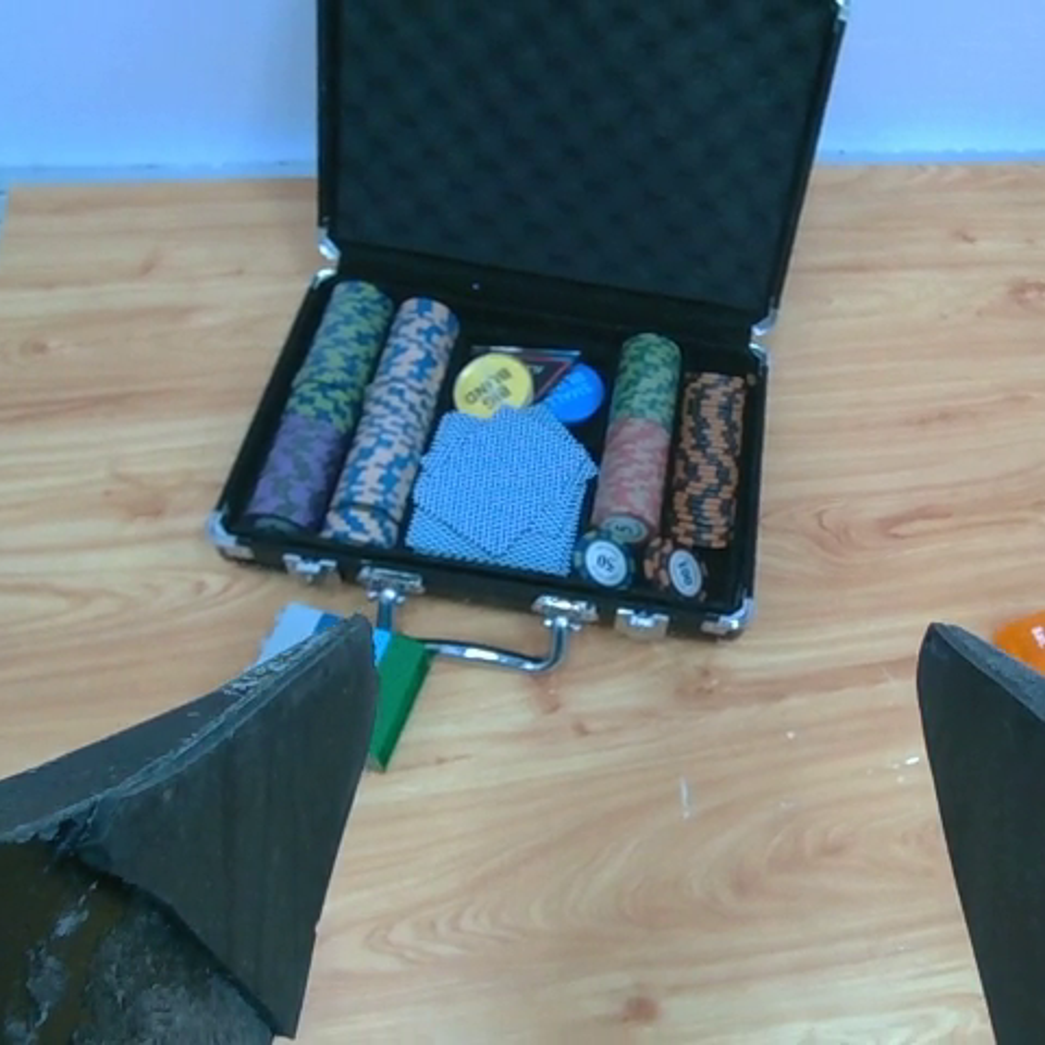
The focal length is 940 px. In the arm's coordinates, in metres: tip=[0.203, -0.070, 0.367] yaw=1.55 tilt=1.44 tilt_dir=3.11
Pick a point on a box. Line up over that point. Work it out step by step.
Box: at (501, 484)
Going straight down, the gripper lands at: (571, 954)
Gap right in the picture ≈ -0.055 m
Gap up in the picture ≈ 0.249 m
Picture right, in the arm's axes = (cos(yaw), sin(yaw)) = (cos(1.55), sin(1.55)) = (0.021, 1.000)
Picture up, in the arm's axes = (-sin(yaw), cos(yaw)) = (-1.000, 0.021)
Move = gap right × picture right + gap up × picture up = -0.055 × (0.021, 1.000) + 0.249 × (-1.000, 0.021) = (-0.250, -0.050) m
Target = tip + move = (0.203, -0.070) + (-0.250, -0.050) = (-0.047, -0.120) m
Distance to move = √((-0.250)² + (-0.050)²) = 0.255 m
Lined up before moving (within 0.02 m)? 0.255 ≥ 0.02, so no
